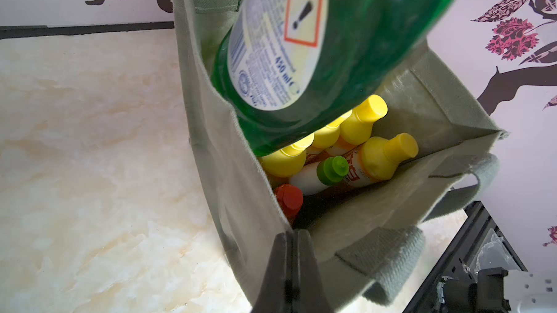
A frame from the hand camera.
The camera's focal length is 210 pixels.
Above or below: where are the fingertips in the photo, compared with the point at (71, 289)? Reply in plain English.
In the photo, the fingertips are above the point at (71, 289).
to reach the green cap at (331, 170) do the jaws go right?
yep
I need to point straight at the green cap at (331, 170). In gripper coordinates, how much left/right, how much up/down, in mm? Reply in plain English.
The sideways and vertical offset from the gripper's axis to the green cap at (331, 170) is 51mm right and 63mm down.
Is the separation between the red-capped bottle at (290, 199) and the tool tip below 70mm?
nope
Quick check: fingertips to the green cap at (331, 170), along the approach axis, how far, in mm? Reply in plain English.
Depth-wise, along the approach, the green cap at (331, 170) lies in front of the fingers by 135mm.
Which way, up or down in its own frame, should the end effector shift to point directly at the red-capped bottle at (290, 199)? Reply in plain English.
To aim directly at the red-capped bottle at (290, 199), the end effector must shift, in its own frame, down.
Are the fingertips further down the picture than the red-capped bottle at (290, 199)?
Yep.
